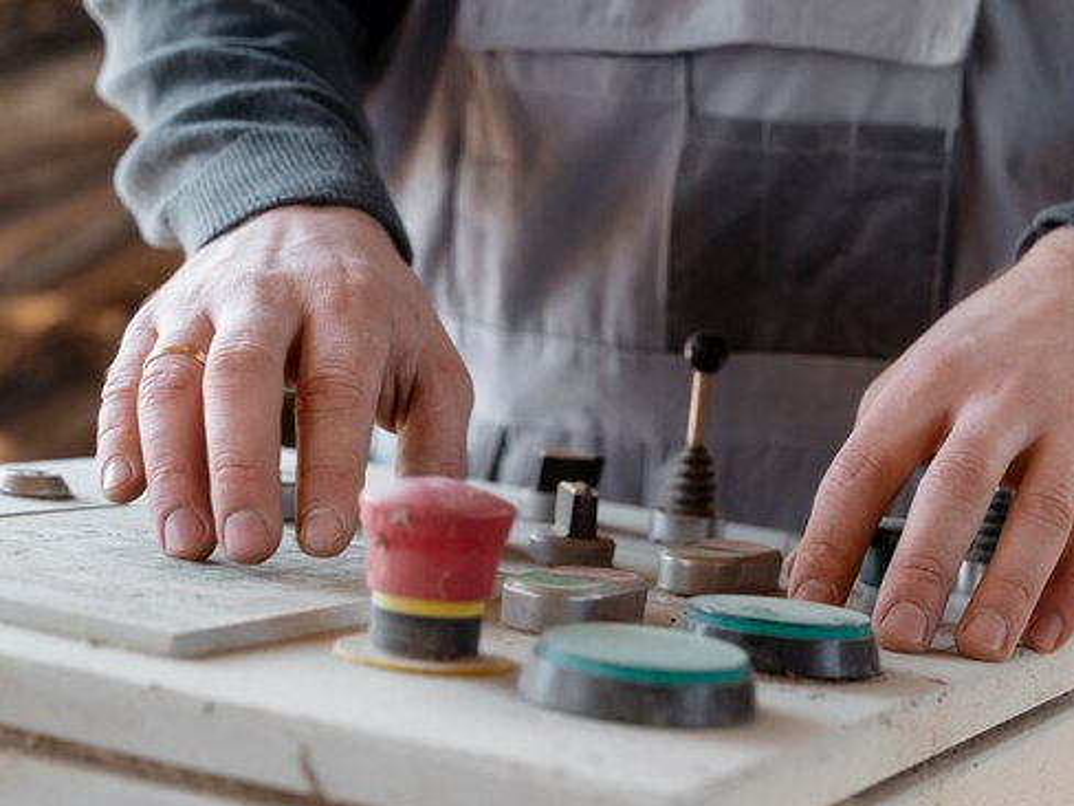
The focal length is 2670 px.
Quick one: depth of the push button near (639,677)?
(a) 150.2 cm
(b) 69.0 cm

(b)

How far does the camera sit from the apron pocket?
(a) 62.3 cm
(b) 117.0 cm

(b)

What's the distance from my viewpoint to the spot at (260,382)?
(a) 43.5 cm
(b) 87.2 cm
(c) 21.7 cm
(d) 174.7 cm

(b)

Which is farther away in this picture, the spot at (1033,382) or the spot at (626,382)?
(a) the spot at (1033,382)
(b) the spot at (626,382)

(b)

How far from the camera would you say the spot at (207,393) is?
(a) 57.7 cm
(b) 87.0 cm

(b)

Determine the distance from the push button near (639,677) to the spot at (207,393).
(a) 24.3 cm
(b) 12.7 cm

(a)

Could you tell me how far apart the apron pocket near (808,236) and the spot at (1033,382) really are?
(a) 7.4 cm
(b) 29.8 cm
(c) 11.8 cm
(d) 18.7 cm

(b)

